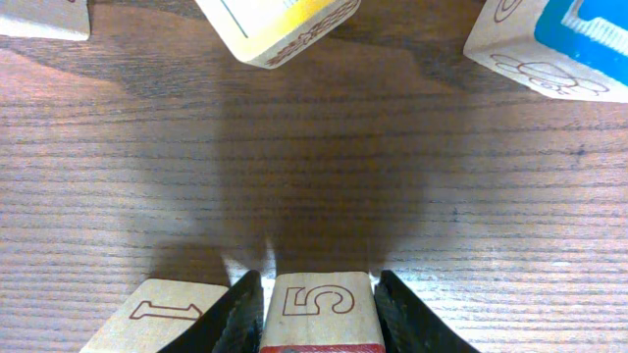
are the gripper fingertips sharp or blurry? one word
blurry

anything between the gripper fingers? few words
block with a 5 on it

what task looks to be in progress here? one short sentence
The gripper is picking up or placing a block among others on a wooden surface.

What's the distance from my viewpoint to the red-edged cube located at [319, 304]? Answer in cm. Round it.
approximately 8 centimeters

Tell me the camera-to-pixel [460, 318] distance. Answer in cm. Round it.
approximately 11 centimeters

